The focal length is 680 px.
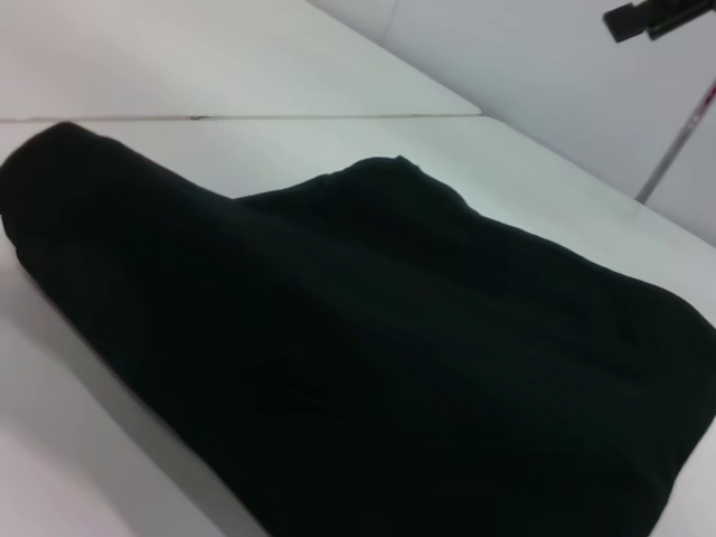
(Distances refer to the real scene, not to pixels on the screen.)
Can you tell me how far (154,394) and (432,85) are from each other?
663 millimetres

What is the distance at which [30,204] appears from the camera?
0.812 feet

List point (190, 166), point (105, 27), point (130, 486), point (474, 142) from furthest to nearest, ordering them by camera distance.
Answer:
1. point (474, 142)
2. point (105, 27)
3. point (190, 166)
4. point (130, 486)

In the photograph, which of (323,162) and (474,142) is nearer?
(323,162)

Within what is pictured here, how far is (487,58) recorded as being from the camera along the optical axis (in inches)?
31.99

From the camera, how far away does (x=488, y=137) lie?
72.4cm

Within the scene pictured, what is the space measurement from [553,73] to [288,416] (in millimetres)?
661

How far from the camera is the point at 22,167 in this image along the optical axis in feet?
0.817

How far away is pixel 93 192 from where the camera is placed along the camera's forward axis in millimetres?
241

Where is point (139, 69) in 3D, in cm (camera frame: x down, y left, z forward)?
(-13.9, 14.5, 47.1)

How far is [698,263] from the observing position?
644 mm

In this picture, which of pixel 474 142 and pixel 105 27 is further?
pixel 474 142

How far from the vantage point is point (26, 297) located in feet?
0.800

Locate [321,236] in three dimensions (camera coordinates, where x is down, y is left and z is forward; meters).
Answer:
(-0.019, 0.015, 0.356)

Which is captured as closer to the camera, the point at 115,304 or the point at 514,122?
the point at 115,304

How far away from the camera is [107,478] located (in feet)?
0.642

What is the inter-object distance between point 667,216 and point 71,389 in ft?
2.248

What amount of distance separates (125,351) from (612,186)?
2.161 ft

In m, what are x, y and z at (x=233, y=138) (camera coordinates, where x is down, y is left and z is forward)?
(-0.087, 0.076, 0.442)

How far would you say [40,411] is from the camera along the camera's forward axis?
20.6cm

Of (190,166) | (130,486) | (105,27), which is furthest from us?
(105,27)

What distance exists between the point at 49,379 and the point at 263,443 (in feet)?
0.230

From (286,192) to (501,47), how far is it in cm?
51.0
